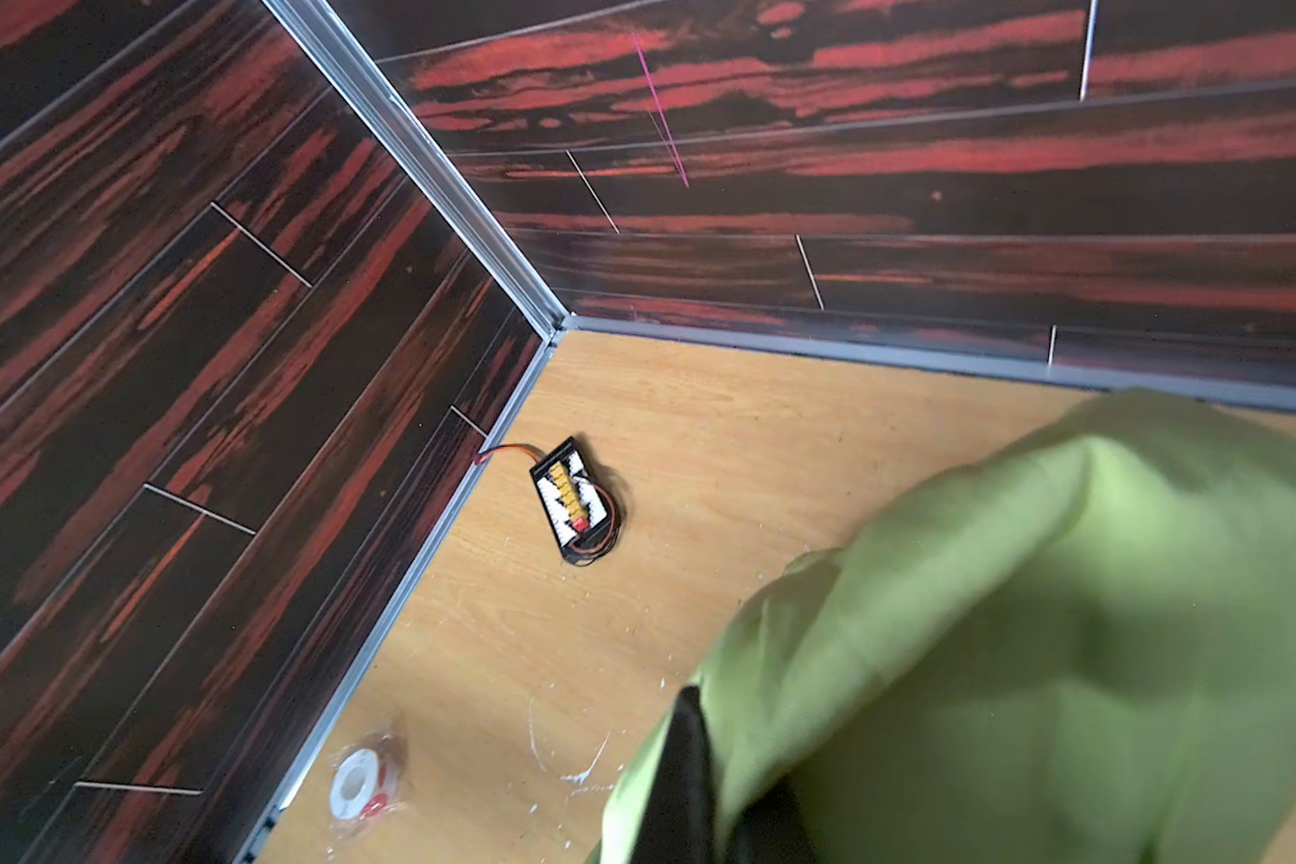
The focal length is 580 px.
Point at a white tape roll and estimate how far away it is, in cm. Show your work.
Location: (364, 781)
Opposite edges: (332, 779), (393, 794)
Span in the image = √((393 - 332)² + (794 - 779)²) = 63 px
True span ≈ 6.5 cm
Depth = focal length · true span / span in the image = 580 · 6.5 / 63 = 59.8 cm
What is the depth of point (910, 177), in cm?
46.2
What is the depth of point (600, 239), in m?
0.71
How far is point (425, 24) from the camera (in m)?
0.55
